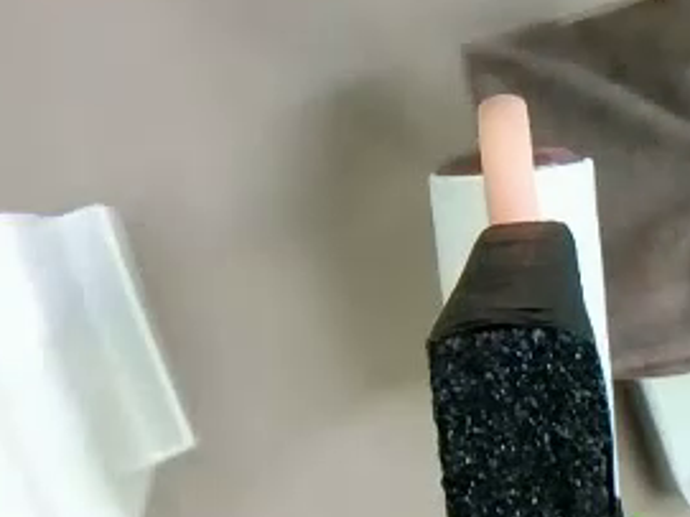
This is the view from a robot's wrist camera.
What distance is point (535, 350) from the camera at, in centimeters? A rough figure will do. Depth: 10 centimeters.
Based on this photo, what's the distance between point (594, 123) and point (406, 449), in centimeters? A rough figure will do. Close to 20 centimeters.
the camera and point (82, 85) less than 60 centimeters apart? Yes.
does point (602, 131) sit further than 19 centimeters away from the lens Yes.
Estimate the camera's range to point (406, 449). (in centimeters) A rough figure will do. Point (406, 449) sits about 46 centimeters away.
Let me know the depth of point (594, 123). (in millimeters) Approximately 341 millimeters.
